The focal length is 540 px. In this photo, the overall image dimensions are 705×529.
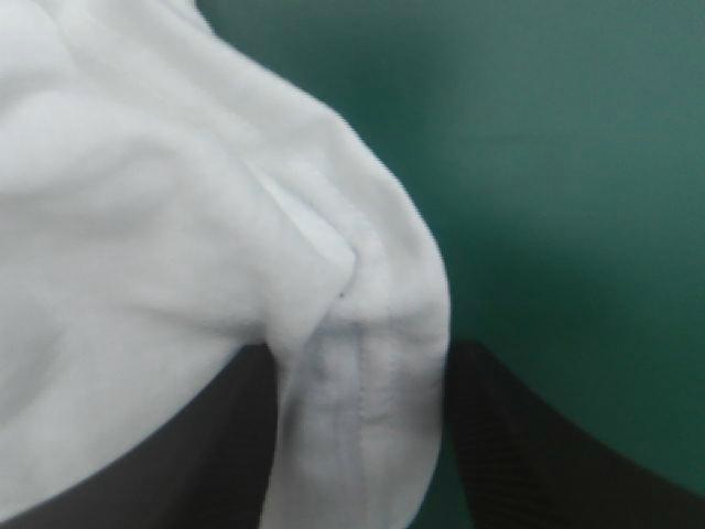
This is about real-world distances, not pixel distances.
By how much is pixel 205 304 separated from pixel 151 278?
1.3 cm

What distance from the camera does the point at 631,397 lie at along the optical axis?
4.77 inches

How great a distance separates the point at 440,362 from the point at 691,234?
0.056m

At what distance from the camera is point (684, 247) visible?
10.9 cm

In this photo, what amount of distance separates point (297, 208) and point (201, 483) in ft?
0.182

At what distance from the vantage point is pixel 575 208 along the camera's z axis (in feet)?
0.354

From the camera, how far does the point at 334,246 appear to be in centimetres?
11.2

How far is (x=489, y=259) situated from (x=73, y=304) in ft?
0.293

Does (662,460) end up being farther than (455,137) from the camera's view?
Yes

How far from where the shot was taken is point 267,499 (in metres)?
0.127

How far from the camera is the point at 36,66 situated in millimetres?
104

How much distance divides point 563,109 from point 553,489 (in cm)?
6.7

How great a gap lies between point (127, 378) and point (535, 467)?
0.089m

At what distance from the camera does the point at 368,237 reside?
0.113m

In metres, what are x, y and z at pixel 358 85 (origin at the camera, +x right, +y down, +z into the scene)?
(0.001, -0.029, 0.103)

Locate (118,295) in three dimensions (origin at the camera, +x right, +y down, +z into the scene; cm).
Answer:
(-5.0, 1.2, 11.8)

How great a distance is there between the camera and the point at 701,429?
12.3cm

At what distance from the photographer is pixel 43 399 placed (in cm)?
12.3

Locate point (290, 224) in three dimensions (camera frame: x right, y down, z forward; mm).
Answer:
(-12, -3, 110)

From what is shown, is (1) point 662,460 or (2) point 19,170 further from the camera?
(1) point 662,460
